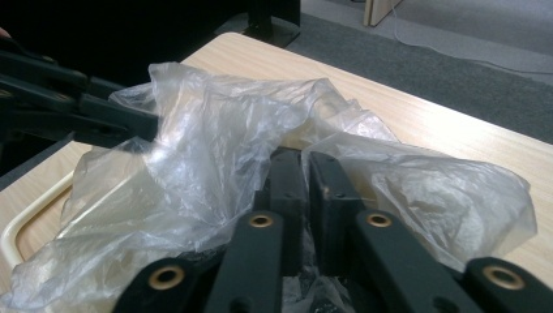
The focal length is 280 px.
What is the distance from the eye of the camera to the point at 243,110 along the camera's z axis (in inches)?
6.52

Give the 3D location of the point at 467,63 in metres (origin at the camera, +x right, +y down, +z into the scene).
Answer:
(0.890, -0.433, 1.307)

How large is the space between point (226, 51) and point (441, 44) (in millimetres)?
1363

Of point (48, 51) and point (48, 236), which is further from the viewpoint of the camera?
point (48, 51)

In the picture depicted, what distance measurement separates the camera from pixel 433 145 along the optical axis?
0.31m

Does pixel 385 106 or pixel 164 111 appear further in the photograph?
pixel 385 106

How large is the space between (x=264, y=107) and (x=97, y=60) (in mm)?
1191

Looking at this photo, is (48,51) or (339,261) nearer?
(339,261)

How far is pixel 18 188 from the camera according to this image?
0.36 m

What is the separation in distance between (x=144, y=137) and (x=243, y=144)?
0.06 m

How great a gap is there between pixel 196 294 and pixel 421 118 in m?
0.35

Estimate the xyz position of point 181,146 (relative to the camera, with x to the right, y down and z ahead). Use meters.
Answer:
(-0.055, -0.006, 0.166)

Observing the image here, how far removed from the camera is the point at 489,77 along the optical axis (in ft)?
4.06

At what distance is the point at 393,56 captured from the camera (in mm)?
1401

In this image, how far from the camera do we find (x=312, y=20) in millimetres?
1695

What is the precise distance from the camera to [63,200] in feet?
1.11

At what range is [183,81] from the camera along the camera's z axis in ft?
0.60
